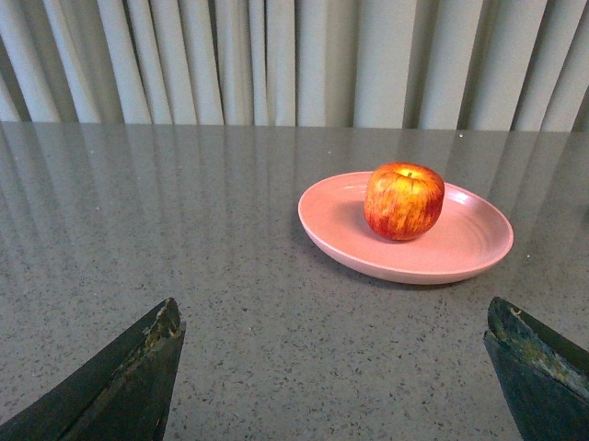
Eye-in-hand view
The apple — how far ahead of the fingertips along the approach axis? Looks like 7.8 inches.
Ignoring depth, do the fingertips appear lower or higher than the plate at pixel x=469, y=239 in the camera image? In the camera image, the fingertips appear lower than the plate at pixel x=469, y=239.
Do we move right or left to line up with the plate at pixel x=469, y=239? right
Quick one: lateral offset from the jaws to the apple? 3.3 inches right to line up with the apple.
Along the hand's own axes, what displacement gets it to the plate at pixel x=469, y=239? The gripper should go 6.3 inches right, 4.6 inches down and 8.6 inches forward.
